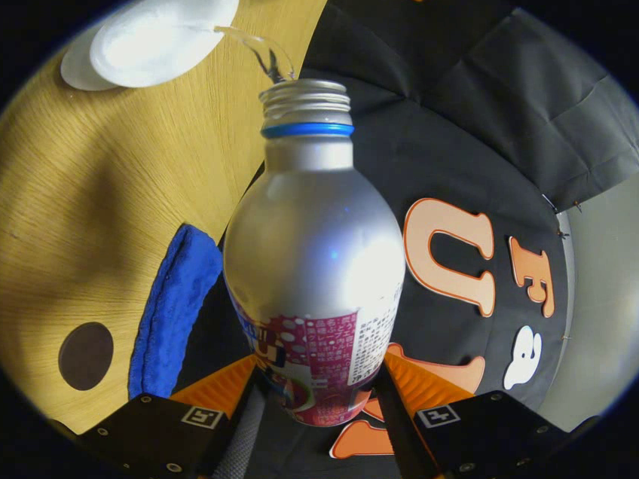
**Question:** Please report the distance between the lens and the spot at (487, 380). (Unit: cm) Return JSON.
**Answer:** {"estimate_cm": 52.4}

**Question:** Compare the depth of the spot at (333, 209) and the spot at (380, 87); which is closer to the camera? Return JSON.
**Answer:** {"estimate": "spot at (333, 209)"}

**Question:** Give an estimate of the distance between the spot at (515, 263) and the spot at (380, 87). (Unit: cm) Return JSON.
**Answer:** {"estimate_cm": 88.5}

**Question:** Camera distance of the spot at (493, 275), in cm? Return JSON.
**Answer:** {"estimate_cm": 64.6}

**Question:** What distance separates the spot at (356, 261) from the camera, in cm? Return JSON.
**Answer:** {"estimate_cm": 6.6}

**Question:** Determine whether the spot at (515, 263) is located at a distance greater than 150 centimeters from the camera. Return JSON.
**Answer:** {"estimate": false}

